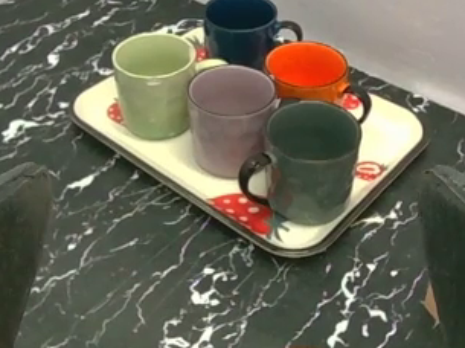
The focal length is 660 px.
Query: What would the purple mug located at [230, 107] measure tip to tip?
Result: 4.4 inches.
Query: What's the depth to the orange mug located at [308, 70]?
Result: 28.0 inches.
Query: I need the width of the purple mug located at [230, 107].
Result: 2.9 inches.
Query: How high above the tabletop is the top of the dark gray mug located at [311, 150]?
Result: 3.6 inches.
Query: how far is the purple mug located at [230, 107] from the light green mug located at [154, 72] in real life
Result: 4.5 inches.
